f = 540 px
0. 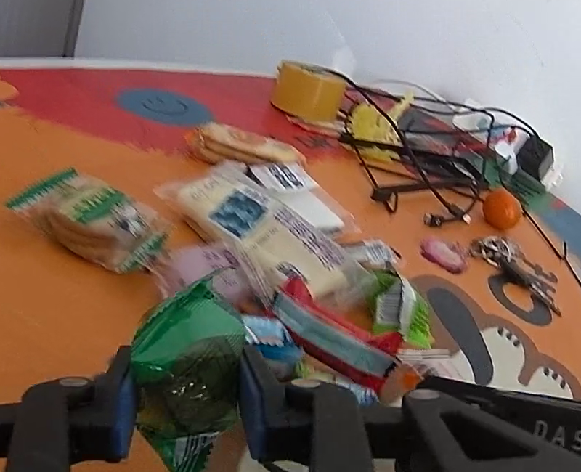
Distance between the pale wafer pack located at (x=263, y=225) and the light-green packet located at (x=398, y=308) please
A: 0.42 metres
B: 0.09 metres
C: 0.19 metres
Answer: B: 0.09 metres
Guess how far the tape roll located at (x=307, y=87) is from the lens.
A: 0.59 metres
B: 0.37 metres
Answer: A: 0.59 metres
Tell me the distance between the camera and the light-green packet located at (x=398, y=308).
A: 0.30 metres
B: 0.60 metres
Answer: A: 0.30 metres
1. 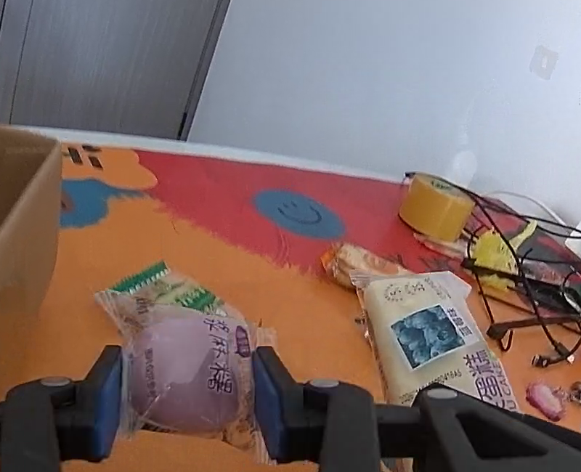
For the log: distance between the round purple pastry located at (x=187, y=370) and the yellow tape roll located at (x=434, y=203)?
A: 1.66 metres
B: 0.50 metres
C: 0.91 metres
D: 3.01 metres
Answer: B: 0.50 metres
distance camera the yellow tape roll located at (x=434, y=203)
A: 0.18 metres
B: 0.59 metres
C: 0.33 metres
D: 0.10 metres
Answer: B: 0.59 metres
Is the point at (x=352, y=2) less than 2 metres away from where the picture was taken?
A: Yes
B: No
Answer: A: Yes
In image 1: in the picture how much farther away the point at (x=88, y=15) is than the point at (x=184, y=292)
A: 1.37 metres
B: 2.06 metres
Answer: A: 1.37 metres
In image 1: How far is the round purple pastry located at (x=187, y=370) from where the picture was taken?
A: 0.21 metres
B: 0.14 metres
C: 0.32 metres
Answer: B: 0.14 metres
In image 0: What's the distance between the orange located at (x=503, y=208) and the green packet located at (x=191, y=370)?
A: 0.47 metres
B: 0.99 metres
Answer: A: 0.47 metres
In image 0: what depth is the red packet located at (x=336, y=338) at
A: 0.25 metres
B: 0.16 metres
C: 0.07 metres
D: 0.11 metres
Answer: A: 0.25 metres
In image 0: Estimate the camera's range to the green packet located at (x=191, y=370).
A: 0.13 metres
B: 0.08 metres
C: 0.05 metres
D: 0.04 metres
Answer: A: 0.13 metres
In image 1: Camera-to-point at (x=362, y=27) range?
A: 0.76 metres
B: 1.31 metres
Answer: B: 1.31 metres
